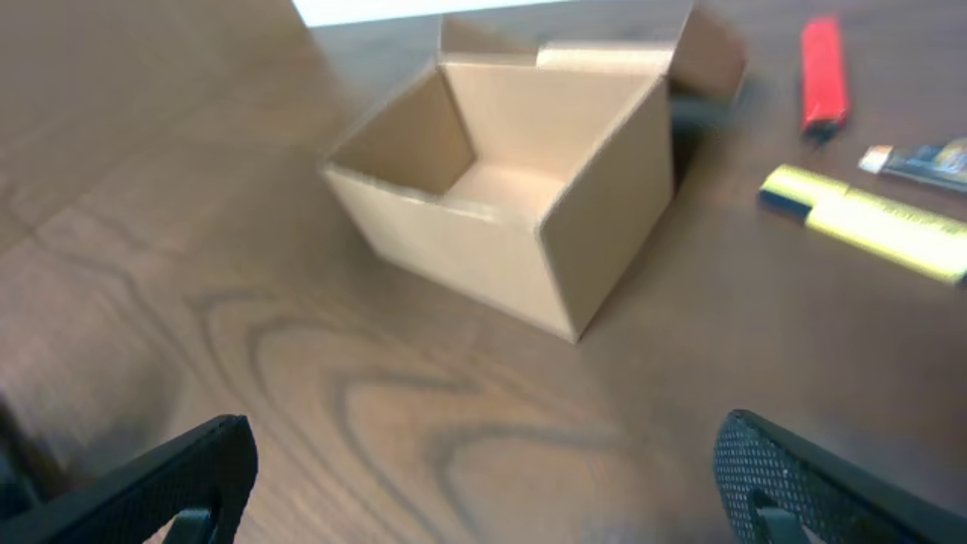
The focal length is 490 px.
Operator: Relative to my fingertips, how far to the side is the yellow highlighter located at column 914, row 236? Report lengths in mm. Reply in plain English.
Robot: The lateral offset of the yellow highlighter located at column 914, row 236 from the gripper fingertips is 226 mm right.
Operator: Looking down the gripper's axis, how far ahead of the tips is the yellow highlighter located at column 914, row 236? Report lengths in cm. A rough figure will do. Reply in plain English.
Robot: Measured along the approach axis, the fingertips are short of the yellow highlighter located at column 914, row 236 by 17 cm.
